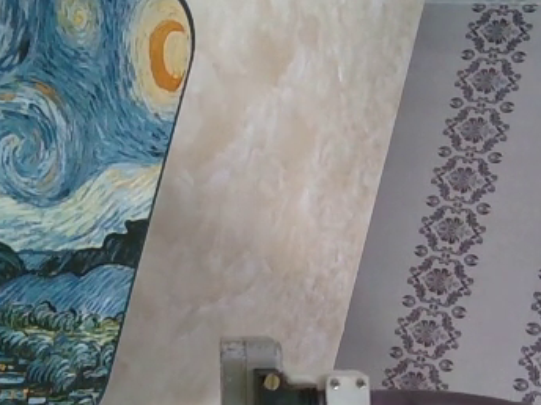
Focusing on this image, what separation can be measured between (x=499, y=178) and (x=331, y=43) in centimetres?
31.3

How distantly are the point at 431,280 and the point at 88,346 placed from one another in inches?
22.86

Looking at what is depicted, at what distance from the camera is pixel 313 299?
1.782 ft

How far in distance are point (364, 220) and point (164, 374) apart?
344 mm

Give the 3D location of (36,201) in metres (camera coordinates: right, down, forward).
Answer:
(-0.055, 0.000, 0.144)

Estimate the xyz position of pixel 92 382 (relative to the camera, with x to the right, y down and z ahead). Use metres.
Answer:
(-0.051, 0.051, 0.170)

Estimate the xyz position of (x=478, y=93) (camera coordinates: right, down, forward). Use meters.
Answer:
(0.239, -0.124, 0.737)

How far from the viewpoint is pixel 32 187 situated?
5.59 inches

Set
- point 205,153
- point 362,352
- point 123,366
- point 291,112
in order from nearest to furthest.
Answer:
point 123,366
point 205,153
point 291,112
point 362,352

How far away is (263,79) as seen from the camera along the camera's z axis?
0.40m

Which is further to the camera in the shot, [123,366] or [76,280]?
[123,366]

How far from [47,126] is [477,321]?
61.0 centimetres

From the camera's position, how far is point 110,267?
0.17 metres

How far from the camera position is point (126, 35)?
0.538 ft

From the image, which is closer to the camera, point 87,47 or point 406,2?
point 87,47

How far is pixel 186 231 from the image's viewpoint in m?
0.34

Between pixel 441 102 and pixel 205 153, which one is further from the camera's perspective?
pixel 441 102

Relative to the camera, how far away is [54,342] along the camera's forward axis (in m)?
0.15

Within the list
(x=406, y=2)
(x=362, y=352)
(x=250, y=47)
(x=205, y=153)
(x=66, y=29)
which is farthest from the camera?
(x=362, y=352)

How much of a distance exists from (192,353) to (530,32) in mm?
575

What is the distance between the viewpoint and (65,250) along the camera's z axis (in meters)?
0.15

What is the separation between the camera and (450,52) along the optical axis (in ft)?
2.50

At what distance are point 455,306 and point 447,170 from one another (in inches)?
6.22
